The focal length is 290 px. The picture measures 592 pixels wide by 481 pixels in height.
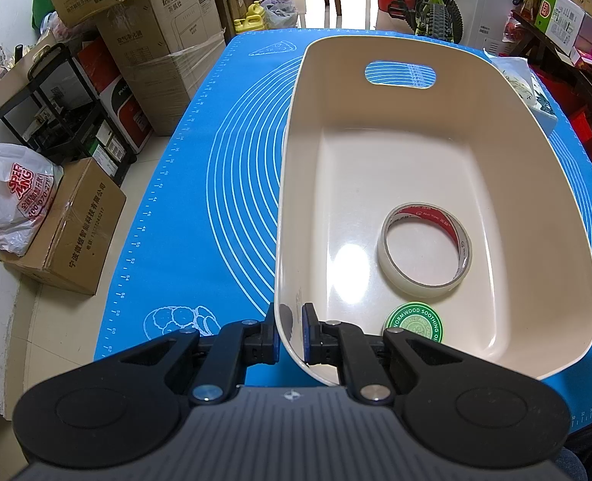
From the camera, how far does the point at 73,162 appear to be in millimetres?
721

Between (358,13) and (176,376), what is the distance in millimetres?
2238

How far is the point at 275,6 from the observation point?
1.24 metres

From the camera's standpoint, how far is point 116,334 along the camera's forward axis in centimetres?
23.1

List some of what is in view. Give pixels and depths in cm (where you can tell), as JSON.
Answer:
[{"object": "black shelf", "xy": [55, 106]}, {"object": "cream plastic bin", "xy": [483, 144], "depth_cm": 24.6}, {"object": "green round tin", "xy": [414, 325]}, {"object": "plastic bag", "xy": [16, 198]}]

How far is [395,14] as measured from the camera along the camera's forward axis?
2.467 ft

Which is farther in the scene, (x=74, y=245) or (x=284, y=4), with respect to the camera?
(x=284, y=4)

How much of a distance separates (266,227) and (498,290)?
0.748 ft

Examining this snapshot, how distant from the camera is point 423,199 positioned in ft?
0.87

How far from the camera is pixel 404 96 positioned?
0.893 ft

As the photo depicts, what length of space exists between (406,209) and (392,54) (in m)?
0.16

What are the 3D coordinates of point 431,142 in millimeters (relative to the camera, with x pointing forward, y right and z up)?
(295, 160, 115)

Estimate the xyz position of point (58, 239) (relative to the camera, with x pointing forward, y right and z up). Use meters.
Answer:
(0.594, -0.664, 0.004)

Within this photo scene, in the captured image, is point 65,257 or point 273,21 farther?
point 273,21

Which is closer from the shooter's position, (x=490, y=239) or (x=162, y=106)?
(x=490, y=239)

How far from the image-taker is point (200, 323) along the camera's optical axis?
0.23 meters

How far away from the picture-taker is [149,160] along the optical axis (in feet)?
3.22

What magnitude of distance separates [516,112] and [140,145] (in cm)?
120.2
